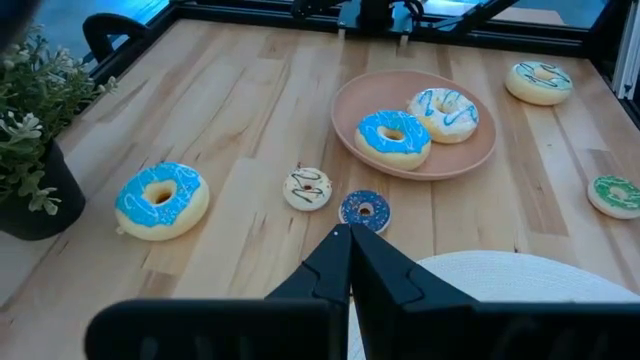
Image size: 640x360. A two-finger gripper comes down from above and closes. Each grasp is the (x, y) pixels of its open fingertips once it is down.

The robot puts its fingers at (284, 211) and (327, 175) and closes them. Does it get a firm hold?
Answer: Yes

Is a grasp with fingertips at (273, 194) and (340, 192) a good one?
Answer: Yes

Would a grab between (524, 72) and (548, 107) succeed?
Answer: Yes

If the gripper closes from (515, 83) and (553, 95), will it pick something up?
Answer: No

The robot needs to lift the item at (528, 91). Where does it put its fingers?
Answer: [[502, 77], [568, 101]]

